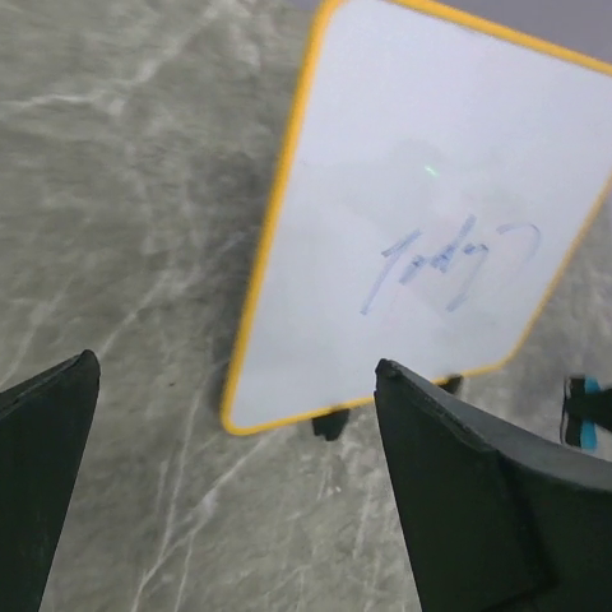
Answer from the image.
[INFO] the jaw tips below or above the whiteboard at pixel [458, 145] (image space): Below.
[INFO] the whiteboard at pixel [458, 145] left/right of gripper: Right.
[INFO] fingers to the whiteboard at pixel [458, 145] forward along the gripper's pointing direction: 19.6 cm.
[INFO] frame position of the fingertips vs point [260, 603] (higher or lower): Higher.
